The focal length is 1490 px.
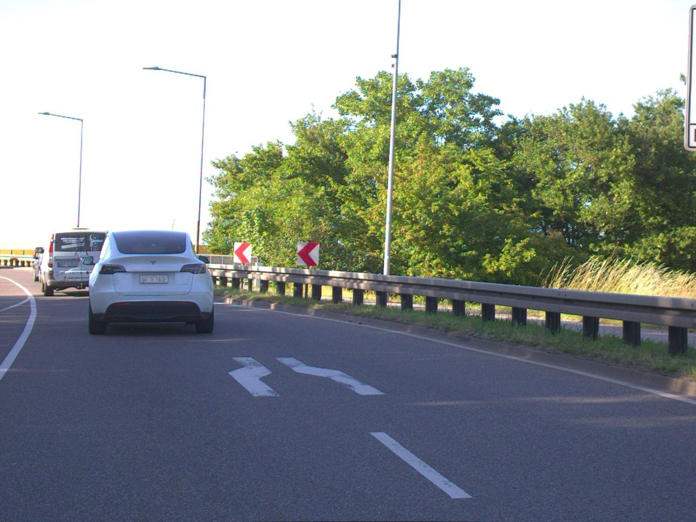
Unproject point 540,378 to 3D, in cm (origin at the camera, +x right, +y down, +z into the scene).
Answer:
(212, 128, 1634)

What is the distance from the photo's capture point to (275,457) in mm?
10425

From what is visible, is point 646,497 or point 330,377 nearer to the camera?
point 646,497

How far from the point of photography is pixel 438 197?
1954 inches

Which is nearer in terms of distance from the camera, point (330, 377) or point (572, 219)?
point (330, 377)

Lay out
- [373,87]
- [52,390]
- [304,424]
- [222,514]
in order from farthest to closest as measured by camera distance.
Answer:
1. [373,87]
2. [52,390]
3. [304,424]
4. [222,514]

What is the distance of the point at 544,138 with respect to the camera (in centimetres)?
5989

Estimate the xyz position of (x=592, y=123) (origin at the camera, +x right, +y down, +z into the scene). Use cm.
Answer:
(965, -537, 5860)

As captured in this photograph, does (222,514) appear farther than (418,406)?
No

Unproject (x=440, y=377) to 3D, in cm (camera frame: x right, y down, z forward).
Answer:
(101, 127, 1629)

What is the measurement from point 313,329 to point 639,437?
45.7 ft

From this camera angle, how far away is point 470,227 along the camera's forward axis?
1903 inches

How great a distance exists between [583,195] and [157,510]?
50373 mm

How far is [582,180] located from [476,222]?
1002cm

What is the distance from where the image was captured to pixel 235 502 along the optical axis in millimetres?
8602

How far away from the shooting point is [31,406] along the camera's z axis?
1339cm

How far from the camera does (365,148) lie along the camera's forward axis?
5908cm

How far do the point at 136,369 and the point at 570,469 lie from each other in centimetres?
842

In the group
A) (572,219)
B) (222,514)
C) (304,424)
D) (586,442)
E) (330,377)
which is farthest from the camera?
(572,219)

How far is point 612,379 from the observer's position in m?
16.2

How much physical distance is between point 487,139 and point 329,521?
5370 cm

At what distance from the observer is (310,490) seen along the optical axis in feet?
29.7

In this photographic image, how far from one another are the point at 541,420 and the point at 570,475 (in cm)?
290
